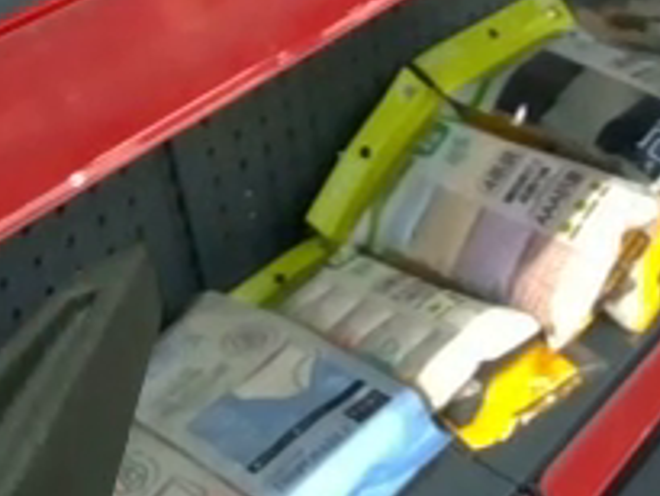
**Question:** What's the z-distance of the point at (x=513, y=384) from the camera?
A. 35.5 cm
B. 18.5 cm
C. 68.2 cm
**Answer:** C

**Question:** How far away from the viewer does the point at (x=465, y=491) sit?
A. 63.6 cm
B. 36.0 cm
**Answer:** A

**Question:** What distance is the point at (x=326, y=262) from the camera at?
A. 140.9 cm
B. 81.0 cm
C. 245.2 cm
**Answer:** B

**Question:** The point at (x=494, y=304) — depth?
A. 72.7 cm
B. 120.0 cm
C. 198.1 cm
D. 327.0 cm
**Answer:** A

